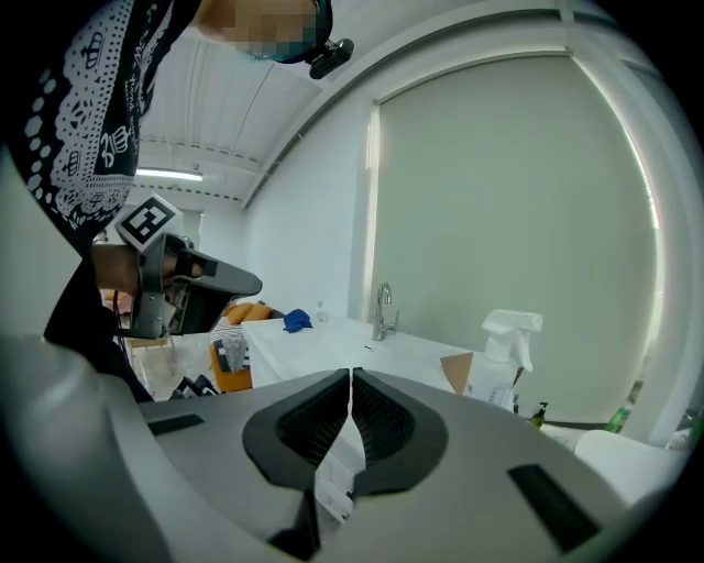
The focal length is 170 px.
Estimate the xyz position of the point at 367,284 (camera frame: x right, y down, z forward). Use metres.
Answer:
(0.105, -0.021, 1.041)

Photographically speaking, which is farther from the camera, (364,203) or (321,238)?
(321,238)

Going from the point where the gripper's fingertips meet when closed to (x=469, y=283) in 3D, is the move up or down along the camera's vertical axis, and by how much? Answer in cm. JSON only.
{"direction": "up", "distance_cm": 7.3}

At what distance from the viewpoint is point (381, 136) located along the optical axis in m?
0.98

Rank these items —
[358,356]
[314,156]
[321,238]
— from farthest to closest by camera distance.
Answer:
[314,156] → [321,238] → [358,356]

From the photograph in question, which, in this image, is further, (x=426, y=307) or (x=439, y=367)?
(x=426, y=307)

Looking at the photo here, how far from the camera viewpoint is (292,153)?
1722 mm

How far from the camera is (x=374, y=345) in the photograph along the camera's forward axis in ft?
2.21

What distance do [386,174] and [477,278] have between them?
0.86 metres

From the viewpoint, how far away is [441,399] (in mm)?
68

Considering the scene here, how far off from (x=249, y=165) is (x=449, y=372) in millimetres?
3540

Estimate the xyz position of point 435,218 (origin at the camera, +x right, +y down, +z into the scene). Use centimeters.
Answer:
(43.1, -35.8, 75.9)

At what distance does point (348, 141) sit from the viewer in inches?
38.57

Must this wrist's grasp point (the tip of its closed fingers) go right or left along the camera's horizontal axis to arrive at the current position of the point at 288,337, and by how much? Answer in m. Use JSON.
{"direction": "left", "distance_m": 0.281}

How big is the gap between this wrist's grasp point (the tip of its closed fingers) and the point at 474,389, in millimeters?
186

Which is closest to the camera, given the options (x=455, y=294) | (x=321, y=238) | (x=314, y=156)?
(x=455, y=294)

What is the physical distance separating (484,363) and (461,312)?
0.62 m

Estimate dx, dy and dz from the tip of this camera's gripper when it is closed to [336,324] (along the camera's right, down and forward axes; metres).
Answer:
(-0.083, 0.164, 0.829)

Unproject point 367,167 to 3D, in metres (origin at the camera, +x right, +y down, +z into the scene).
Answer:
(0.112, -0.818, 0.972)

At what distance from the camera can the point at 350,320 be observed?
891mm

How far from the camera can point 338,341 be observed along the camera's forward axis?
29.34 inches

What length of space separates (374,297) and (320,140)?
1.56 metres

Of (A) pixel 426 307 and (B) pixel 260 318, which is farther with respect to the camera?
(B) pixel 260 318

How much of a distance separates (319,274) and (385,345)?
693 millimetres

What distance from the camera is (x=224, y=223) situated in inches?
130.77

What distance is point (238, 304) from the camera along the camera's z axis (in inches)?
89.85

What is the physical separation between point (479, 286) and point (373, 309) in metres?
0.61
